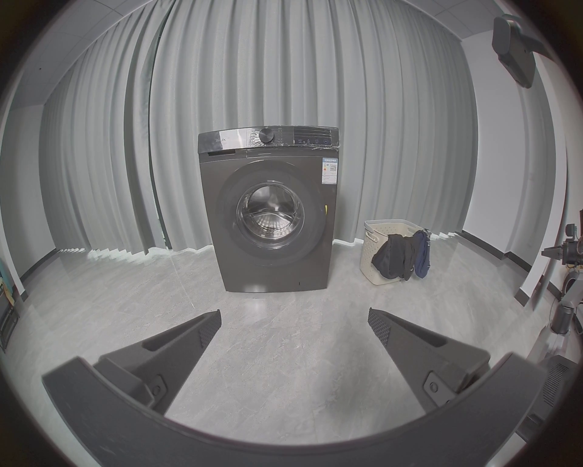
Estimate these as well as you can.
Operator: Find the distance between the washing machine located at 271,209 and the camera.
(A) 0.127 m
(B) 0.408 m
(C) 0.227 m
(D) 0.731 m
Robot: D
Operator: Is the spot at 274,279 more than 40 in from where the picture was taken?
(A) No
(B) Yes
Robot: A
